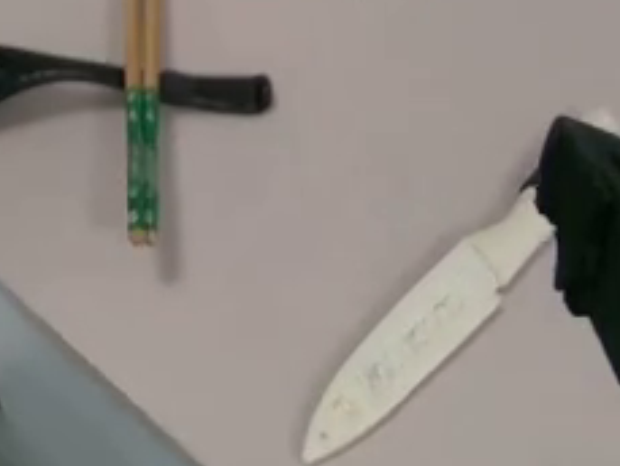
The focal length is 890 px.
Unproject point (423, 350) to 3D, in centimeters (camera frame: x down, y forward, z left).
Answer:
(4.3, 34.6, -4.0)

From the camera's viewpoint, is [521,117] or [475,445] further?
[521,117]

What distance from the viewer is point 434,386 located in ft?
1.148

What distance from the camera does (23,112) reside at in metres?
0.369

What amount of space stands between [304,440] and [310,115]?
147 millimetres

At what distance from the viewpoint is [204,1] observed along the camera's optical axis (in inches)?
16.53

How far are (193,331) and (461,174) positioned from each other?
141 millimetres

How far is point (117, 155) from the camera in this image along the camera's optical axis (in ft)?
1.210

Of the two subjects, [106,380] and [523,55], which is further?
[523,55]

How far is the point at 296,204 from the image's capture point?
14.79 inches

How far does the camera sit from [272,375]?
33.7 cm

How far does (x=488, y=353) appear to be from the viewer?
0.361 meters

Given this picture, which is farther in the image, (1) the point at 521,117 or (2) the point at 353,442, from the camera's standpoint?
(1) the point at 521,117

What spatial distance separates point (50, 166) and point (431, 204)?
0.162m

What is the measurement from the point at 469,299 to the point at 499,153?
0.271 feet

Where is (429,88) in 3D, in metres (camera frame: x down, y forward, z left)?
(-0.068, 0.422, -0.053)

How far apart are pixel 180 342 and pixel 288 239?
64 mm

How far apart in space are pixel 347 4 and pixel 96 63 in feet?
0.449

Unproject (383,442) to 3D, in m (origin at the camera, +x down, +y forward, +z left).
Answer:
(0.075, 0.334, -0.024)

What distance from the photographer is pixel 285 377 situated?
1.111 feet

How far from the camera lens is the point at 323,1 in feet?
1.431
